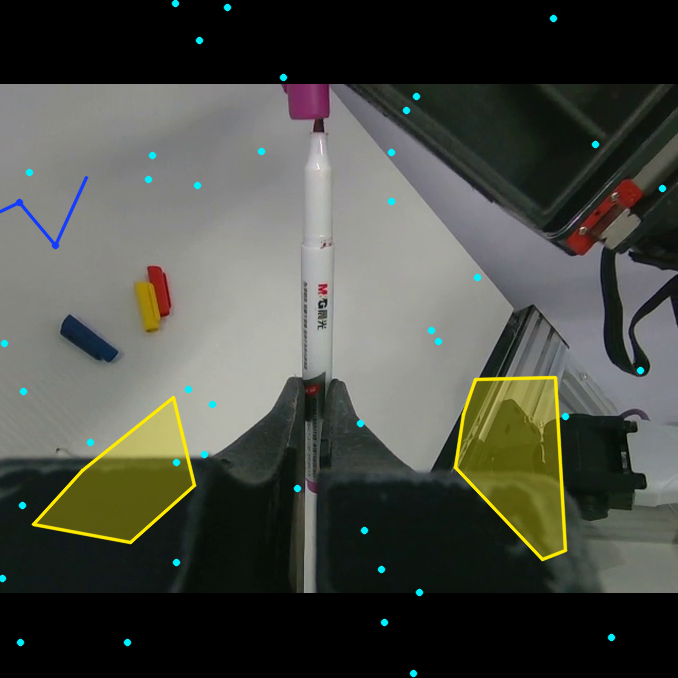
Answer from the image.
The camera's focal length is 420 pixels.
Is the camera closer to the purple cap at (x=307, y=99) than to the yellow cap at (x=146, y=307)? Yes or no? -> Yes
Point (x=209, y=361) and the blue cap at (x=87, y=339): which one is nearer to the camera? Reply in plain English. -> The blue cap at (x=87, y=339) sits closer.
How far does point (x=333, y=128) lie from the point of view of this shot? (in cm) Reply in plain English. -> Depth: 53.4 centimeters.
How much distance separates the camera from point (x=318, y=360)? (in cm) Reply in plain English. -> It's roughly 13.0 centimeters from the lens.
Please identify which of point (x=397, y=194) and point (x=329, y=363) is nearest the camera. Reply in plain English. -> That would be point (x=329, y=363).
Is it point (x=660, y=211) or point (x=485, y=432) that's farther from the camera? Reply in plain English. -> Point (x=485, y=432) is more distant.
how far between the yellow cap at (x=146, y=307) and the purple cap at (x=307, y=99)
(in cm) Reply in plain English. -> Just about 26.3 centimeters.
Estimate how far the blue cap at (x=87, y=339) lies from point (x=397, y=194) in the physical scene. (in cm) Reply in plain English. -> roughly 42.1 centimeters
